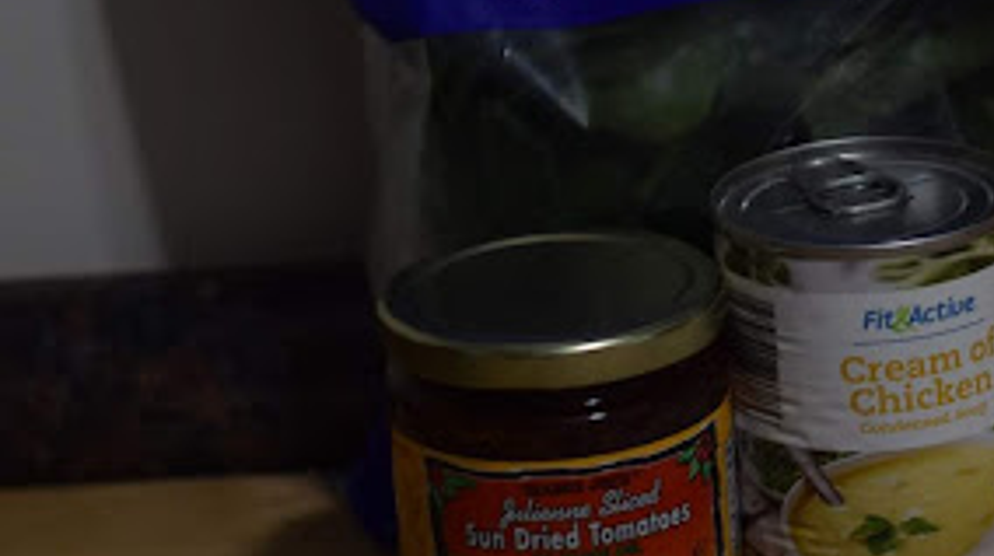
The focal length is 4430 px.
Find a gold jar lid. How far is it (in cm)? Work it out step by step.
Position in the image: (551, 312)
Edges: (383, 326), (719, 295)
Span in the image = √((719 − 383)² + (326 − 295)²) = 337 px
True span ≈ 7.0 cm
Distance from the camera = focal length × true span / span in the image = 4430 × 7.0 / 337 = 92.0 cm
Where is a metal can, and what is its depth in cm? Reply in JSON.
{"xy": [869, 368], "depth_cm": 93.0}
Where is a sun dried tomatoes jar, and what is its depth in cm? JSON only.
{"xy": [565, 480], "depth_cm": 90.8}
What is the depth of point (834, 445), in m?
0.94
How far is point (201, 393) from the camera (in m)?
1.07
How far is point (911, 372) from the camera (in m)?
0.93
